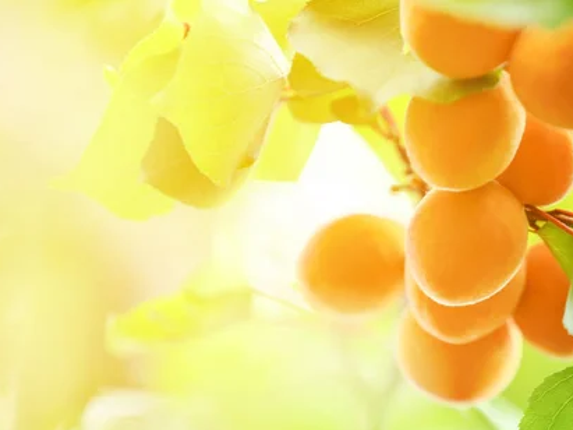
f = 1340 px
- depth of the orange apricot at pixel x=457, y=362 (cm): 49.9
- depth of the ripe apricot at pixel x=466, y=243 (cm): 43.6
- depth of the spot at x=126, y=27 (cm): 78.3
- depth of the spot at x=416, y=349 (cm): 51.5
- depth of the spot at x=377, y=263 (cm): 51.1
- depth of the spot at x=536, y=207 (cm): 46.7
